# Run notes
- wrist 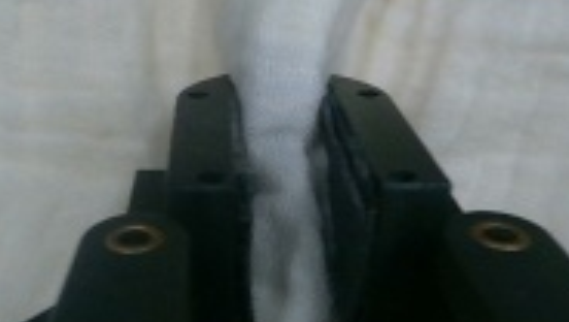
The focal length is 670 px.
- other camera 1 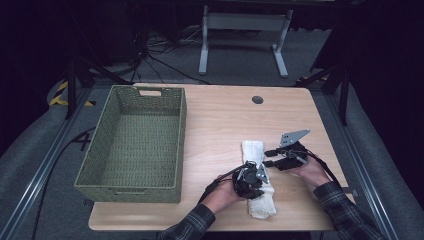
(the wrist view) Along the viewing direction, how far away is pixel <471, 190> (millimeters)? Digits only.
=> 104
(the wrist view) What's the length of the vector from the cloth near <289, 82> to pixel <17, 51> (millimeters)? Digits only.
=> 41
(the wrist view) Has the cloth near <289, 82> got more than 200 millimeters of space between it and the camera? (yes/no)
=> no
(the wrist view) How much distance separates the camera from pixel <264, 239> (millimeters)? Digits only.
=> 85
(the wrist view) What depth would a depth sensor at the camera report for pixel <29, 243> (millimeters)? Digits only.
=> 92
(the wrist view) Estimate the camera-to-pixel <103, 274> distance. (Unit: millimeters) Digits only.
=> 64
